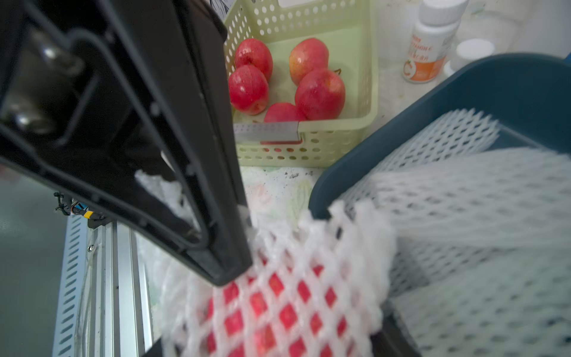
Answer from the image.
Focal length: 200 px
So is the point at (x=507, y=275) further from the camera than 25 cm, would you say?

no

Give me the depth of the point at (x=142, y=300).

From where the picture was taken, the point at (x=142, y=300) is about 24.1 cm away.

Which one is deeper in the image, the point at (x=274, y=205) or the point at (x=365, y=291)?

Between the point at (x=365, y=291) and the point at (x=274, y=205), the one lying at greater depth is the point at (x=274, y=205).

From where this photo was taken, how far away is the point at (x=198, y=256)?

Along the camera's viewing axis, the point at (x=198, y=256) is 6.6 cm out.

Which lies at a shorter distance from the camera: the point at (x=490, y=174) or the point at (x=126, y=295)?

When the point at (x=490, y=174) and the point at (x=126, y=295) are compared by distance to the camera, the closer is the point at (x=490, y=174).

